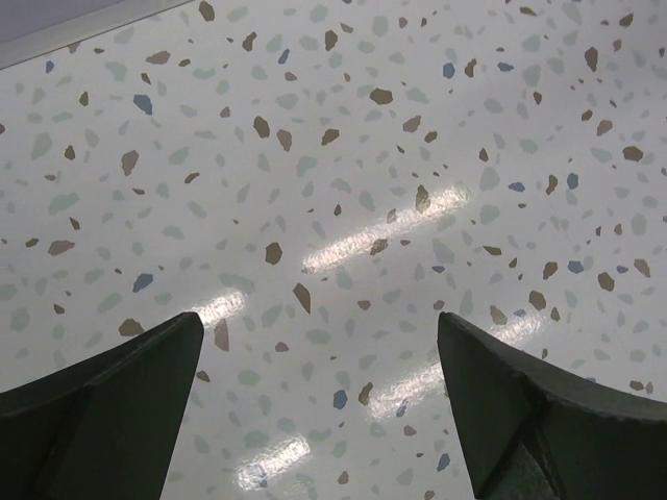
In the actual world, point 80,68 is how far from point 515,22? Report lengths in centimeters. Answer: Straight line: 40.4 cm.
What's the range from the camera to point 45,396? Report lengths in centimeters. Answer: Its depth is about 7.6 cm.
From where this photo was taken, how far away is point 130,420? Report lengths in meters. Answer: 0.097 m.
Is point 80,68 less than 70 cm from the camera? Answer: yes
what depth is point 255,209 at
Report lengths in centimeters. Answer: The depth is 35.0 cm.
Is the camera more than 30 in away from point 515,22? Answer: no
